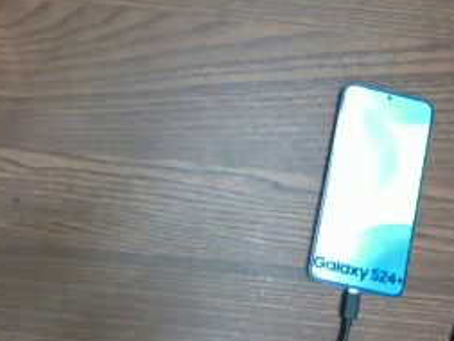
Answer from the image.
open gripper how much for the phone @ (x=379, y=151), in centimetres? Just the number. 7.5
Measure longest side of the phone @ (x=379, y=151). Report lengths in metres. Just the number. 0.156
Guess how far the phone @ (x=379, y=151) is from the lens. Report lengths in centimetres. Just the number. 45.7
